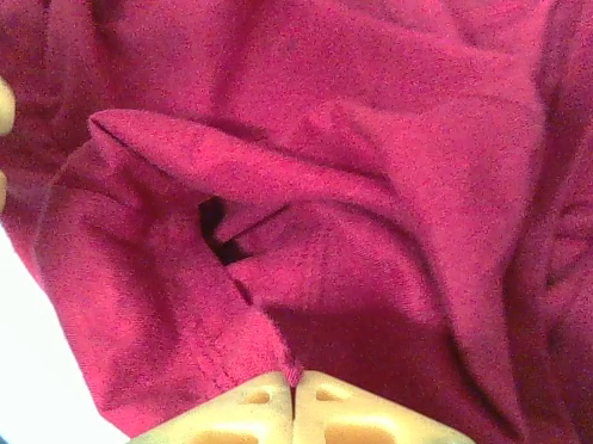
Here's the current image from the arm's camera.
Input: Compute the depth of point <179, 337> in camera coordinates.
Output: 0.153 m.
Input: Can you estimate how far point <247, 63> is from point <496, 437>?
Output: 0.169 m.
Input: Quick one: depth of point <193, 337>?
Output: 0.153 m.
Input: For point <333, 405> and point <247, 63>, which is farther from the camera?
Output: Point <247, 63>.
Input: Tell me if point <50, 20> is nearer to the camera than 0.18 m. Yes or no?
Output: No.
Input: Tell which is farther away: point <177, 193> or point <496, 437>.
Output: Point <177, 193>.
